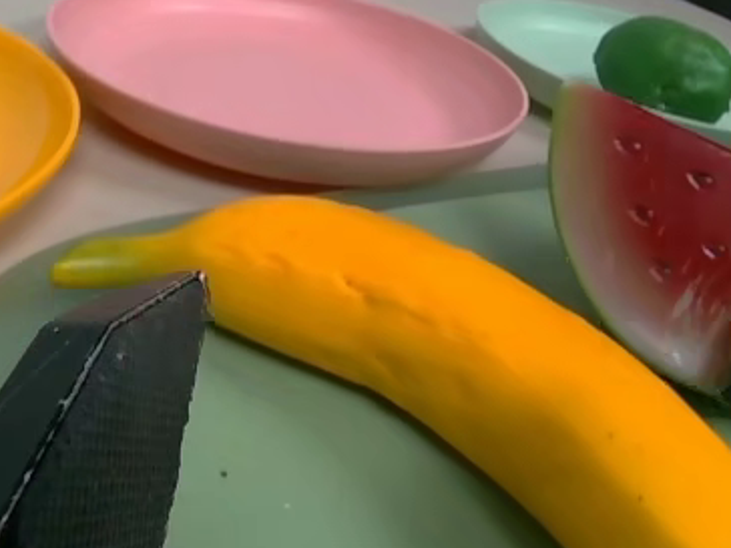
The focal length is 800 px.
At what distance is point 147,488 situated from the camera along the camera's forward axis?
8.3 cm

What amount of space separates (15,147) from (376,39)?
0.680 feet

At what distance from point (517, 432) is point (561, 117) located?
0.112 meters

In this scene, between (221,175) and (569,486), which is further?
(221,175)

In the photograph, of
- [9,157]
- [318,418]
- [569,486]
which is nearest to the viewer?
[569,486]

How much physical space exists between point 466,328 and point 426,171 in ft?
0.402

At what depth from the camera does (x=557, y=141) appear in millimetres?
229

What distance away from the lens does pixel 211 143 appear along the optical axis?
0.251 metres

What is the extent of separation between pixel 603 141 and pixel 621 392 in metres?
0.093

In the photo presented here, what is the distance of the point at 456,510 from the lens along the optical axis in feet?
0.562

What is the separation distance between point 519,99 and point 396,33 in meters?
0.098

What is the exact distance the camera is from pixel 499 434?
157 millimetres

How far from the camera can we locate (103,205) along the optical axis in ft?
0.821

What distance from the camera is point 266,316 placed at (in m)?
0.182

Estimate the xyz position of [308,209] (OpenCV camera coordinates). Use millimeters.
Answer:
(-14, -16, 195)

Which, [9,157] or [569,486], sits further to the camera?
[9,157]

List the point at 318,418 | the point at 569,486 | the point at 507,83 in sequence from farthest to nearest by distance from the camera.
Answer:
1. the point at 507,83
2. the point at 318,418
3. the point at 569,486

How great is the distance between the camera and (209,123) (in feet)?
0.802

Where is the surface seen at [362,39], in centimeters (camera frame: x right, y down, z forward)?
(-0.1, -12.1, 40.3)

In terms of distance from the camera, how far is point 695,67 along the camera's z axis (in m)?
0.369

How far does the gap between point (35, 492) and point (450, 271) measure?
0.125 meters

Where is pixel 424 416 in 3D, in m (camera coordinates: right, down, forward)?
(0.013, 0.031, 0.172)
